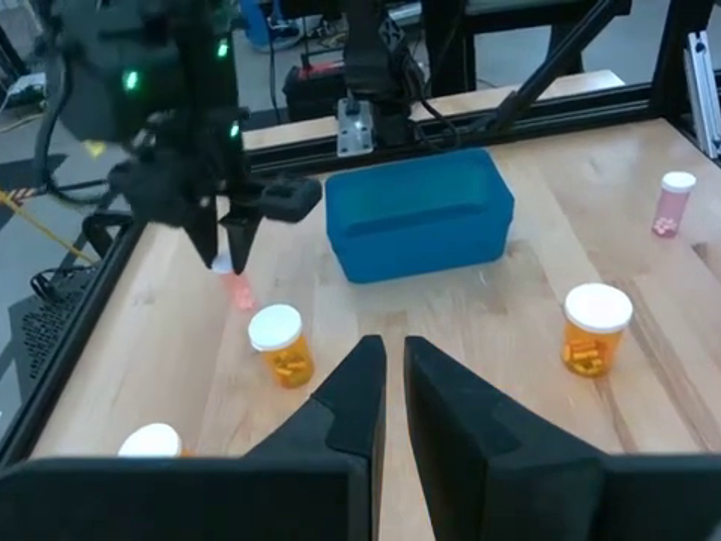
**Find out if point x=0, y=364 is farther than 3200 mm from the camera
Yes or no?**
No.

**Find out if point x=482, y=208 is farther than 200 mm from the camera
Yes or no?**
Yes.

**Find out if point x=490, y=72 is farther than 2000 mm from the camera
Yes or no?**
Yes.

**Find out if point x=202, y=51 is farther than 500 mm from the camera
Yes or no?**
No.

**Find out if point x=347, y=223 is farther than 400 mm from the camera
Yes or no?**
Yes.

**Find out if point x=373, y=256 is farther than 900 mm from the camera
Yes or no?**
No.

